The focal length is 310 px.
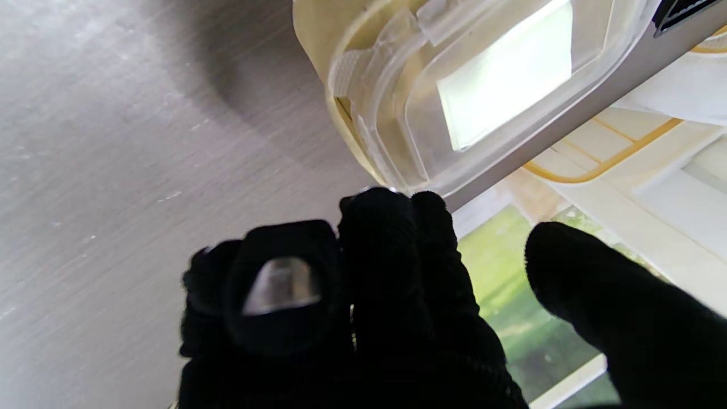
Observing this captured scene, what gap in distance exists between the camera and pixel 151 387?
0.342 metres

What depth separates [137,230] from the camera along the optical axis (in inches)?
7.01

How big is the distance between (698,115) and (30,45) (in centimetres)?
56.5

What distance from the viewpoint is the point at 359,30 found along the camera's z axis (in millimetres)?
94

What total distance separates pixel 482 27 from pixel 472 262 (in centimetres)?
29.3

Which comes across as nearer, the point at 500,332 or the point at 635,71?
the point at 500,332

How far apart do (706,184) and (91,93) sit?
0.505 metres

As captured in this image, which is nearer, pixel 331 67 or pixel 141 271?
pixel 331 67

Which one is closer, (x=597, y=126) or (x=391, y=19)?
(x=391, y=19)

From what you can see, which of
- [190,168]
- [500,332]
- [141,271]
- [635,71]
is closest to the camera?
[190,168]

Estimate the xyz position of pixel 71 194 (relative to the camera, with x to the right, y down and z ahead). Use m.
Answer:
(-0.140, -0.003, 0.143)

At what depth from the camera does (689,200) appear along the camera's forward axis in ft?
1.044

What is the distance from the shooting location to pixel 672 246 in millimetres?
298

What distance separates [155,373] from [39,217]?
0.260 metres

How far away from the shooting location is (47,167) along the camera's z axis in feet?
0.424

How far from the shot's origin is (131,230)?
0.176 m

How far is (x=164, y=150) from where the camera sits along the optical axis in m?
0.150

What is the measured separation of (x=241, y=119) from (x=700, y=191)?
1.456 ft

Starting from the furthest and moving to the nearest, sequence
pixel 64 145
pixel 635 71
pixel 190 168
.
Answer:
pixel 635 71 > pixel 190 168 > pixel 64 145

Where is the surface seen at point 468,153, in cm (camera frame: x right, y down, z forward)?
(5.4, -2.6, 17.1)

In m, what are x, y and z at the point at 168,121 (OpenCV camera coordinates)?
(-0.092, -0.037, 0.141)

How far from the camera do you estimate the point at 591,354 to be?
282mm
